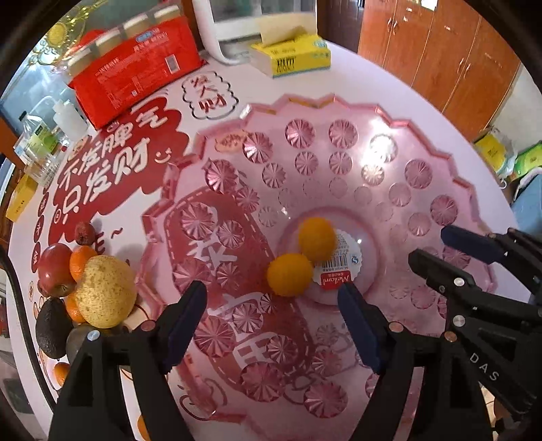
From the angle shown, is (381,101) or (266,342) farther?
(381,101)

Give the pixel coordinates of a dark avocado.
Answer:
(50, 329)

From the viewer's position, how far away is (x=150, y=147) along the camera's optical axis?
0.826ft

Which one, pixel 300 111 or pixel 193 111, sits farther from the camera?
pixel 193 111

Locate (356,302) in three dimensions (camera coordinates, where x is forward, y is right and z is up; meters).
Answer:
(0.090, 0.042, -0.035)

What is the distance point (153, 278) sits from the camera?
109 mm

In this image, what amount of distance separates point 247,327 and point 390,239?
15.0 cm

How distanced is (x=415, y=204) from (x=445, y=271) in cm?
9.3

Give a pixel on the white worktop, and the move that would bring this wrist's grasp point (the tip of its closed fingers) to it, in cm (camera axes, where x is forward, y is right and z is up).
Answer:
(372, 84), offset (16.1, 19.8, 31.3)

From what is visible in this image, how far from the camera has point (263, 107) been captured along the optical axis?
0.534 feet

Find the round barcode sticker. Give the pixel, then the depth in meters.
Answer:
(338, 268), 0.168 meters

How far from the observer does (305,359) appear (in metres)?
0.14

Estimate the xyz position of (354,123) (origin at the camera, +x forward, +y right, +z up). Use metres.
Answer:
(0.170, 0.082, 0.103)

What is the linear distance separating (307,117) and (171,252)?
16.2 cm

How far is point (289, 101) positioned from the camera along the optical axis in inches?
6.50

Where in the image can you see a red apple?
(54,268)

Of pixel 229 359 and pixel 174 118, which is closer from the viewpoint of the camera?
pixel 229 359

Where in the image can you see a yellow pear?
[105,292]

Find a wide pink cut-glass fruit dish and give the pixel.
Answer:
(338, 163)

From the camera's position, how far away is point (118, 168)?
0.24 meters

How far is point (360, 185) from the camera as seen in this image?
186 mm

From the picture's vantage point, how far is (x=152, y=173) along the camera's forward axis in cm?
23.1

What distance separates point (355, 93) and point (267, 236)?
0.29 m
